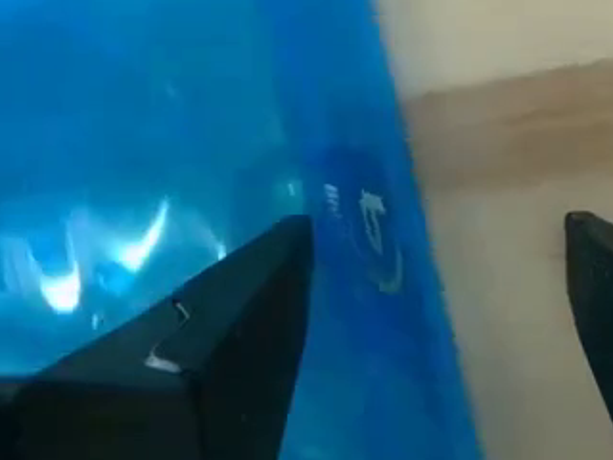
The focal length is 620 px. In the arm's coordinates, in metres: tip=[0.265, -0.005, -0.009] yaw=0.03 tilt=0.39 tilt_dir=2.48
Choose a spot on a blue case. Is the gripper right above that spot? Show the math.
Blue case: at (110, 165)
Spot straight below the gripper: (461, 241)
Offset right in the picture ≈ -0.079 m
Offset up in the picture ≈ 0.011 m
Picture right, in the arm's axes = (cos(yaw), sin(yaw)) = (cos(0.03), sin(0.03)) = (1.000, 0.030)
Picture up, in the arm's axes = (-sin(yaw), cos(yaw)) = (-0.030, 1.000)
Move = offset right * picture right + offset up * picture up = -0.079 * (1.000, 0.030) + 0.011 * (-0.030, 1.000) = (-0.079, 0.009) m
Target = tip + move = (0.265, -0.005) + (-0.079, 0.009) = (0.186, 0.004) m
Length of the move = sqrt((-0.079)^2 + 0.009^2) = 0.080 m
Lined up (within 0.02 m)? 0.080 >= 0.02, so no
